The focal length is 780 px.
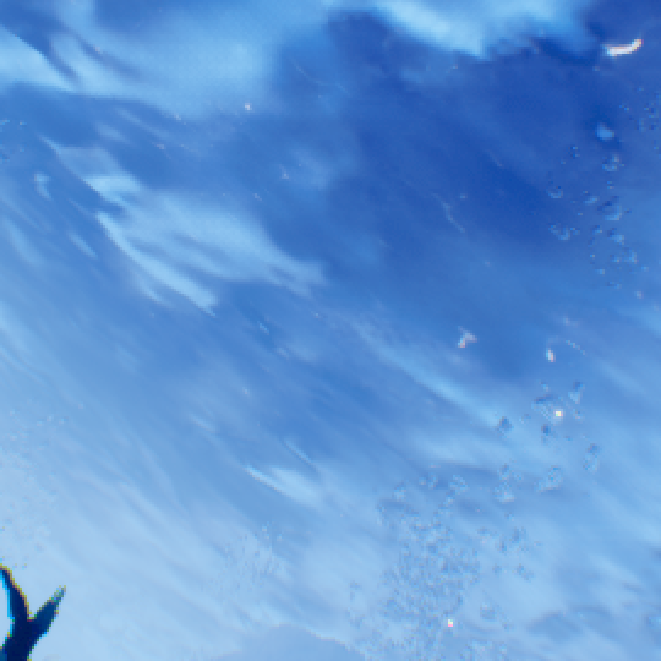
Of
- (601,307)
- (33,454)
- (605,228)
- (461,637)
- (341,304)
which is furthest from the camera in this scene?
(33,454)

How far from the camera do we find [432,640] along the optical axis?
866 inches

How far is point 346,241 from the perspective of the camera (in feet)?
37.5

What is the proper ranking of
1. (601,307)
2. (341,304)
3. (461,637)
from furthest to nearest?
1. (461,637)
2. (341,304)
3. (601,307)

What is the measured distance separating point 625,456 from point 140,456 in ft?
50.2

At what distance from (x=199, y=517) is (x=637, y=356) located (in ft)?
57.0

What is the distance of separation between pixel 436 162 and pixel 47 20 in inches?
247

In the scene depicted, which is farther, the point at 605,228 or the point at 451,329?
the point at 451,329

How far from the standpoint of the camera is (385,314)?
40.5 ft

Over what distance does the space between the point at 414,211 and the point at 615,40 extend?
11.9 feet

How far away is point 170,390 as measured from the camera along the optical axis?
1893 cm

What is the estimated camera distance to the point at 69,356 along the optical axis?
20.7m

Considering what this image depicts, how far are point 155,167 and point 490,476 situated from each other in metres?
7.73

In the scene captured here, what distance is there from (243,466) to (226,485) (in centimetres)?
193

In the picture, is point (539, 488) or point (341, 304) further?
point (539, 488)

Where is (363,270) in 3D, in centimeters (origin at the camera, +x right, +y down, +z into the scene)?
(45, -96, 1176)

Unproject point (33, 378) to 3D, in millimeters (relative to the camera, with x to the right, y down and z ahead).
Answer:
(-9089, 1326, 23754)

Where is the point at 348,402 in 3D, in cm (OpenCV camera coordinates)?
(27, 119, 1499)

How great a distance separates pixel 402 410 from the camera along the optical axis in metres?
14.2

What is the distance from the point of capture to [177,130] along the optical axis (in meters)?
11.4

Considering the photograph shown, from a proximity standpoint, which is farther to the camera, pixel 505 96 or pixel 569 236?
pixel 569 236

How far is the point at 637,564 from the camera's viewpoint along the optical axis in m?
14.2

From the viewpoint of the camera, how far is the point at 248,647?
27.6m
